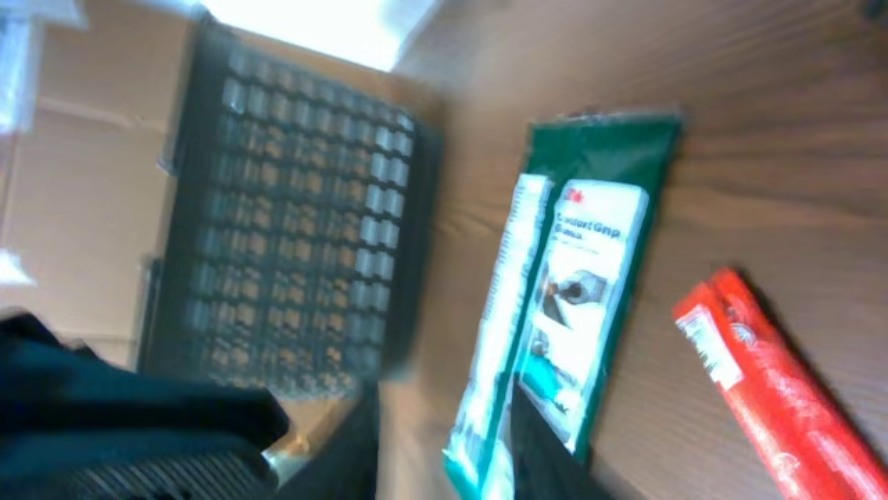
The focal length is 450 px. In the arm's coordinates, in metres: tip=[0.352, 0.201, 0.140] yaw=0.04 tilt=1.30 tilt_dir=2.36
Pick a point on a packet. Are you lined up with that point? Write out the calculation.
Packet: at (600, 154)
Going straight down, the gripper lands at: (857, 417)
Offset right in the picture: about -0.088 m
Offset up in the picture: about 0.148 m
Picture right, in the arm's axes = (cos(yaw), sin(yaw)) = (cos(0.04), sin(0.04)) = (0.999, 0.040)
Picture up, in the arm's axes = (-sin(yaw), cos(yaw)) = (-0.040, 0.999)
Move = offset right * picture right + offset up * picture up = -0.088 * (0.999, 0.040) + 0.148 * (-0.040, 0.999) = (-0.094, 0.144) m
Target = tip + move = (0.352, 0.201) + (-0.094, 0.144) = (0.258, 0.345) m
Distance to move = sqrt((-0.094)^2 + 0.144^2) = 0.172 m
Lined up (within 0.02 m)? 0.172 >= 0.02, so no
